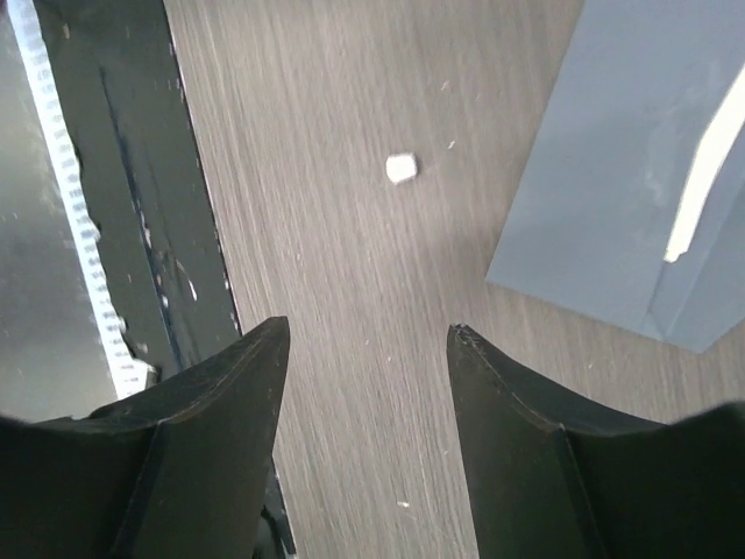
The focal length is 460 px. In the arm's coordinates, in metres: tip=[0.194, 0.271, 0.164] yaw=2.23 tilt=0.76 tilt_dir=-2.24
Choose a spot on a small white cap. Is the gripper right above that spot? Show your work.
Small white cap: at (402, 169)
Where the gripper would land: (423, 275)
Error right in the picture ~ -0.013 m
Error up in the picture ~ 0.067 m
Picture right, in the arm's axes = (cos(yaw), sin(yaw)) = (cos(2.23), sin(2.23)) = (-0.612, 0.790)
Picture up, in the arm's axes = (-sin(yaw), cos(yaw)) = (-0.790, -0.612)
Move = error right * picture right + error up * picture up = -0.013 * (-0.612, 0.790) + 0.067 * (-0.790, -0.612) = (-0.045, -0.051) m
Goal = tip + move = (0.194, 0.271) + (-0.045, -0.051) = (0.149, 0.220) m
Length of the move = sqrt((-0.045)**2 + (-0.051)**2) = 0.068 m
Lined up (within 0.02 m)? 0.068 >= 0.02, so no
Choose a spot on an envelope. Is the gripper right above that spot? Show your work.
Envelope: at (650, 69)
Where the gripper would land: (423, 275)
Error right in the picture ~ 0.121 m
Error up in the picture ~ 0.117 m
Picture right, in the arm's axes = (cos(yaw), sin(yaw)) = (cos(2.23), sin(2.23)) = (-0.612, 0.790)
Picture up, in the arm's axes = (-sin(yaw), cos(yaw)) = (-0.790, -0.612)
Move = error right * picture right + error up * picture up = 0.121 * (-0.612, 0.790) + 0.117 * (-0.790, -0.612) = (-0.166, 0.024) m
Goal = tip + move = (0.194, 0.271) + (-0.166, 0.024) = (0.028, 0.295) m
Length of the move = sqrt((-0.166)**2 + 0.024**2) = 0.168 m
Lined up (within 0.02 m)? 0.168 >= 0.02, so no
